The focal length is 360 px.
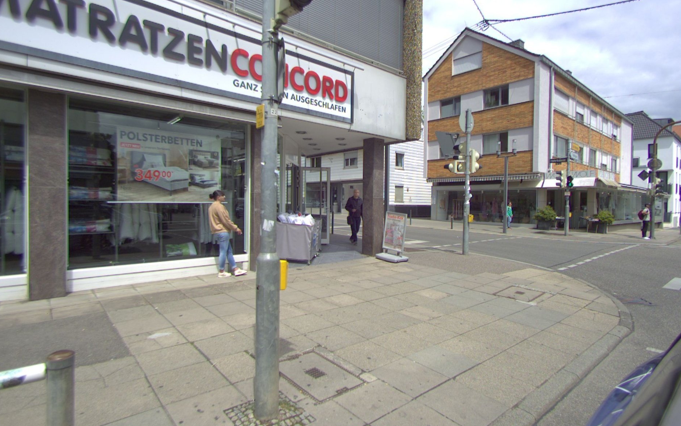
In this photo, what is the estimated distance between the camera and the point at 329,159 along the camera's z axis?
110 feet

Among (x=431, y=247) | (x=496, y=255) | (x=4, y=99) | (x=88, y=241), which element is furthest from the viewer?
(x=431, y=247)

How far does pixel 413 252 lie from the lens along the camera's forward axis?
9.77 metres

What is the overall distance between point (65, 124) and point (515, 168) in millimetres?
22229

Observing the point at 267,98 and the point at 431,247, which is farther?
the point at 431,247

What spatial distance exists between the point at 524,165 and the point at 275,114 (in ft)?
73.1

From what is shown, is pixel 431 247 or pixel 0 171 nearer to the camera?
pixel 0 171

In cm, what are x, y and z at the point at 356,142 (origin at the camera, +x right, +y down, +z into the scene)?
(45, -188, 993)

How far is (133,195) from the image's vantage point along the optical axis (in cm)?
581

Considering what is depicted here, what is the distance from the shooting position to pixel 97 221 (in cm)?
605

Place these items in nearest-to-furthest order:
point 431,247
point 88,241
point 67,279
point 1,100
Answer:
point 67,279 < point 1,100 < point 88,241 < point 431,247

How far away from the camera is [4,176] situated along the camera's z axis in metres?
5.35

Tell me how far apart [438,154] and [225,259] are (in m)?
21.7

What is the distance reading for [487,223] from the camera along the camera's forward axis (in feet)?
79.2

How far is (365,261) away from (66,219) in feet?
18.2

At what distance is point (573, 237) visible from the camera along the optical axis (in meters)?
16.5

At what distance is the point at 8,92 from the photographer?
18.8 feet

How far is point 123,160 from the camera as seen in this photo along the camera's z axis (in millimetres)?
5679

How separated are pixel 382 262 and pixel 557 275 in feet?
11.7

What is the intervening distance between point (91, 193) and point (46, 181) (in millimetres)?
1213

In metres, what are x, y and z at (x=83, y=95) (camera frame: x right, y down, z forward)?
(-3.61, -1.59, 5.02)

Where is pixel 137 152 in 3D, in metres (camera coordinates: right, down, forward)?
(-3.29, -0.95, 5.82)

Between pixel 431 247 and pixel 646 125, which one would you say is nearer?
pixel 431 247
